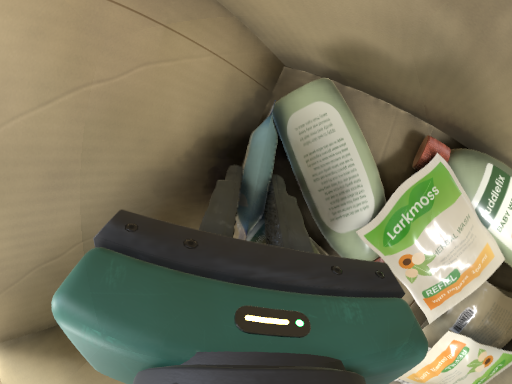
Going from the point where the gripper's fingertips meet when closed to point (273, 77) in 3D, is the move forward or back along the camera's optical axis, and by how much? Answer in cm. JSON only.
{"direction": "forward", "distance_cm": 1.9}

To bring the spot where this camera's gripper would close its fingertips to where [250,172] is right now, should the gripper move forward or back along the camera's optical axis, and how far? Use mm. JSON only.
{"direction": "back", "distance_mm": 25}

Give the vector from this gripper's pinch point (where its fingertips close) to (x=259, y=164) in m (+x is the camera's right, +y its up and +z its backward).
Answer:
(0.005, 0.013, 0.024)

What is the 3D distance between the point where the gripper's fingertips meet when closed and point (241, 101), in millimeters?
74

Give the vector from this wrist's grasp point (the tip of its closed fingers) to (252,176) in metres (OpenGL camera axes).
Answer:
(0.000, 0.004, 0.026)

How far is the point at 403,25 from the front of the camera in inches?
2.42

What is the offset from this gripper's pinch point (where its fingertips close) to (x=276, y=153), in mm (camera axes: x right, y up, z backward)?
(22, 31, -34)

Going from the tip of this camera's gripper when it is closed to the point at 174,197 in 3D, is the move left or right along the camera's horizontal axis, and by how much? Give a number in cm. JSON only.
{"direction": "left", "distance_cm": 6.6}

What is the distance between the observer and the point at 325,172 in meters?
0.16

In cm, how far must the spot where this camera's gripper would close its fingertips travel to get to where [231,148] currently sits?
4.8

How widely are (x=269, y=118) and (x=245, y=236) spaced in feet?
0.30

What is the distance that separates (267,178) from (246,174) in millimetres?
16

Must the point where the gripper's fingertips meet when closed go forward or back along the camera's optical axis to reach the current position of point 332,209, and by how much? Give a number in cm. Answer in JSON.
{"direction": "back", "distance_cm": 2.6}

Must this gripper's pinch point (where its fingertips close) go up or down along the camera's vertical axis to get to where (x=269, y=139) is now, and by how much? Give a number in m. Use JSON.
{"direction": "up", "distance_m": 0.033}

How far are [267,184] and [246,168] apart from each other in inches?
0.77

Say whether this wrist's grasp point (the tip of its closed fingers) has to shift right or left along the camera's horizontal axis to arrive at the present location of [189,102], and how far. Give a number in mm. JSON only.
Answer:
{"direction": "left", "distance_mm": 44}

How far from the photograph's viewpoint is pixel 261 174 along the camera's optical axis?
6.33 inches

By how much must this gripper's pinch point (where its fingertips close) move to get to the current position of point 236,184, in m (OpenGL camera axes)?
(-0.011, -0.002, 0.041)

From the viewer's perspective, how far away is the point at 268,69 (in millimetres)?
192

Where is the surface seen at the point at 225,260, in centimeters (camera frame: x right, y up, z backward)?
(-0.9, -2.1, -6.5)
